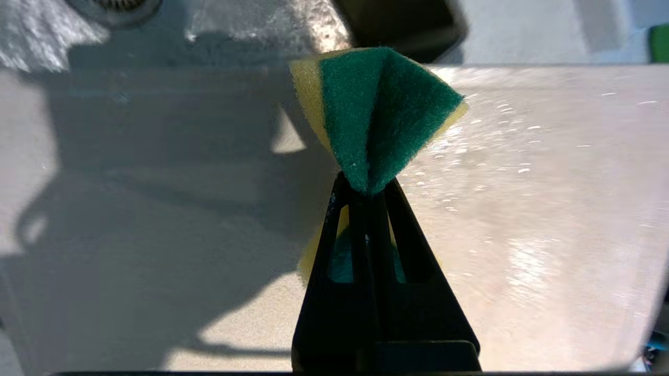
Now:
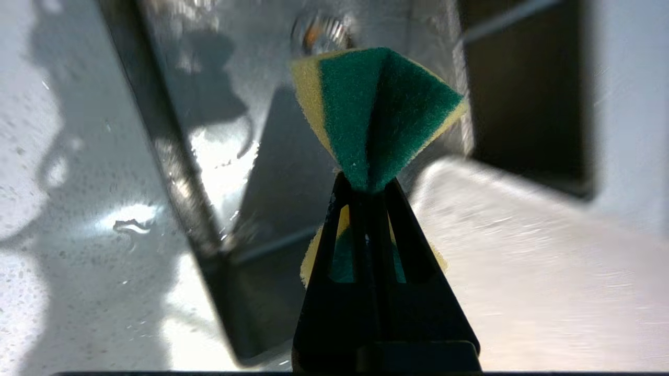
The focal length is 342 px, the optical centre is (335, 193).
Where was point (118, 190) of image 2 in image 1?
out of view
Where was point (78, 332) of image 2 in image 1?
out of view
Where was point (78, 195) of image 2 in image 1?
out of view
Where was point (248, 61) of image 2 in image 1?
[29, 33]
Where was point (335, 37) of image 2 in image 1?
out of view
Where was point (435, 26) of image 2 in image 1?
out of view
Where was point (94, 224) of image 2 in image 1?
out of view
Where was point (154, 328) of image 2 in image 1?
out of view
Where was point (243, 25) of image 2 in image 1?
out of view
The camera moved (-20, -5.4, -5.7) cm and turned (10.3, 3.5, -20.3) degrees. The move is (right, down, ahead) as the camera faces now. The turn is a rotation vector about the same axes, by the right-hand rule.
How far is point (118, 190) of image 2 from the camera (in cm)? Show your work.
In image 1: out of view, so can't triangulate
Estimated depth ≈ 25.6 cm
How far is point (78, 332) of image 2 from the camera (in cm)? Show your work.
In image 1: out of view, so can't triangulate
Estimated depth ≈ 25.8 cm
